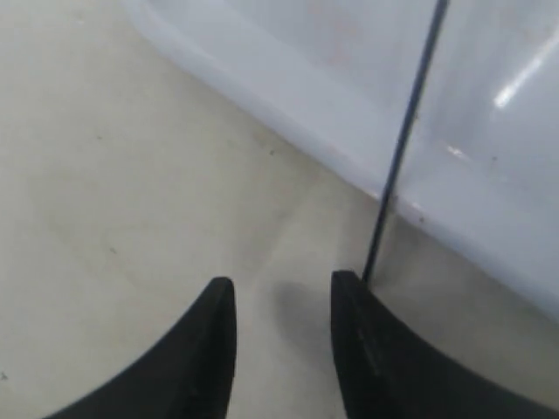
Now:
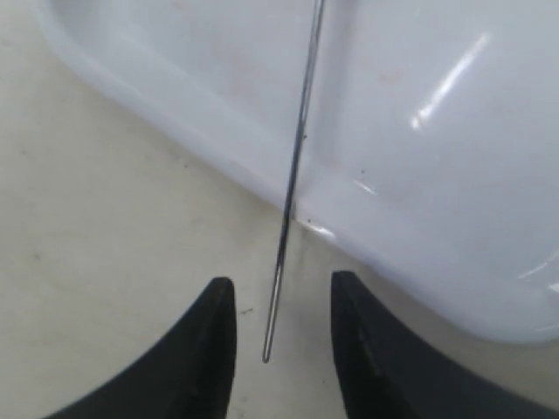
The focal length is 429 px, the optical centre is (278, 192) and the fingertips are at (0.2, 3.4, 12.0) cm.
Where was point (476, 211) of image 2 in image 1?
out of view
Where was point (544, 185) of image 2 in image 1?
out of view
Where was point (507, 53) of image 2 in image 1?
out of view
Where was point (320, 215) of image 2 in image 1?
[428, 211]
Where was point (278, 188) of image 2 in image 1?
[378, 177]
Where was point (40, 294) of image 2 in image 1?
[116, 291]
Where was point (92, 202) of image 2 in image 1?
[169, 192]
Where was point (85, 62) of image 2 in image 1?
[163, 32]
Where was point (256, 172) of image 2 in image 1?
[353, 159]
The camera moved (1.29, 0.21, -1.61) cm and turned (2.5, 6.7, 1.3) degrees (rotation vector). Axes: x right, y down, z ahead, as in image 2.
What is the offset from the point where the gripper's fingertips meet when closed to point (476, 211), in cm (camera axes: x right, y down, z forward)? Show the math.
Match in image 1: out of view, so can't triangulate
Estimated depth: about 13.0 cm
Right of the camera = (x - centre x) * depth / focal length = (476 - 278) * 13.0 / 429 = 6.0 cm
Down from the camera = (y - centre y) * depth / focal length = (211 - 192) * 13.0 / 429 = 0.6 cm
Offset = (right, down, depth) - fingertips = (6.0, 0.6, 13.0) - (0.2, 3.4, 12.0) = (5.8, -2.8, 1.0) cm
Between the fingers? no
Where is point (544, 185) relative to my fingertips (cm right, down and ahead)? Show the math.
Match in image 1: out of view, so can't triangulate
Estimated depth: about 12.6 cm
Right of the camera = (x - centre x) * depth / focal length = (544 - 278) * 12.6 / 429 = 7.8 cm
Down from the camera = (y - centre y) * depth / focal length = (185 - 192) * 12.6 / 429 = -0.2 cm
Offset = (right, down, depth) - fingertips = (7.8, -0.2, 12.6) - (0.2, 3.4, 12.0) = (7.6, -3.6, 0.6) cm
Between the fingers? no
